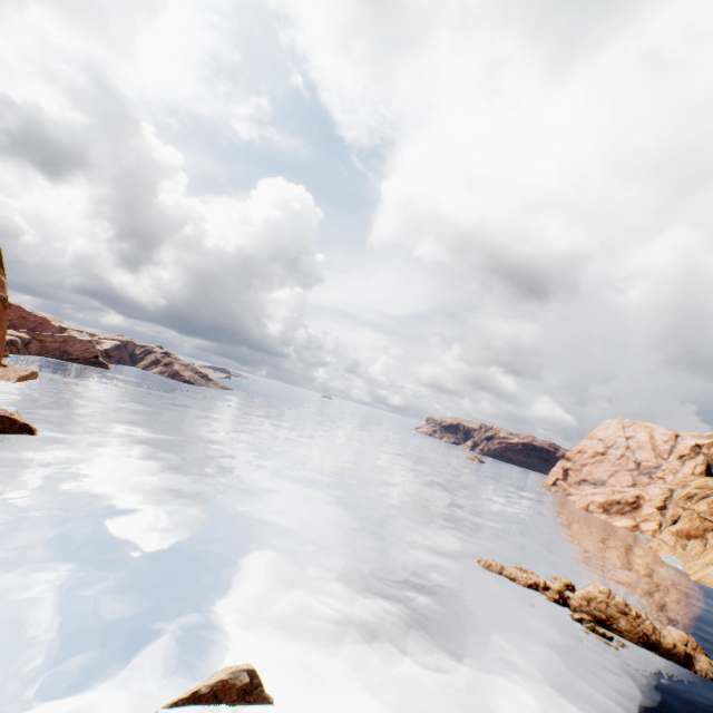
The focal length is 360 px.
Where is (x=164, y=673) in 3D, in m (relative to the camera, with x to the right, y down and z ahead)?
(-7.57, 12.48, 14.04)

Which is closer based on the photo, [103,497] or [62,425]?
[103,497]

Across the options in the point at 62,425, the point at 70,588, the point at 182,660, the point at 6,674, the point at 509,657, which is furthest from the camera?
the point at 62,425

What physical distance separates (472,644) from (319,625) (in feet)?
31.6

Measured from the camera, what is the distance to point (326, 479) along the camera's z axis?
164 ft

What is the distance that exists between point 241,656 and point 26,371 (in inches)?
2741

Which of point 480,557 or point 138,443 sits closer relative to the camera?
point 480,557

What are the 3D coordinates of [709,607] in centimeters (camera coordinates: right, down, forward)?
(3944, 2810, 3988)

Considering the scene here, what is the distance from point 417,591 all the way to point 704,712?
17200mm

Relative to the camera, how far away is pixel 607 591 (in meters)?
29.2

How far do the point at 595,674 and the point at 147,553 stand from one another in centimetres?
2824

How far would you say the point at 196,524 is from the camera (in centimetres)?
2691

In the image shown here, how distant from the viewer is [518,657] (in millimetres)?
21281

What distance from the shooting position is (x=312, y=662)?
1664 cm

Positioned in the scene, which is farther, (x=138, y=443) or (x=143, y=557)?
(x=138, y=443)

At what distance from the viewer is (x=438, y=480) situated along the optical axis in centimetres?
7294

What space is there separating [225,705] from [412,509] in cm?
3603

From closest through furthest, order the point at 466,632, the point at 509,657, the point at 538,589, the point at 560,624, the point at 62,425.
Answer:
1. the point at 509,657
2. the point at 466,632
3. the point at 560,624
4. the point at 538,589
5. the point at 62,425

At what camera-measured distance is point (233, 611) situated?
18.6m

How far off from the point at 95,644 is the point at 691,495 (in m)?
87.1

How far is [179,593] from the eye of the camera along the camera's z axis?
742 inches

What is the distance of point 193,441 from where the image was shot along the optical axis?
1997 inches

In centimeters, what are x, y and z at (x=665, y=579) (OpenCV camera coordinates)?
(3994, 2886, 4606)
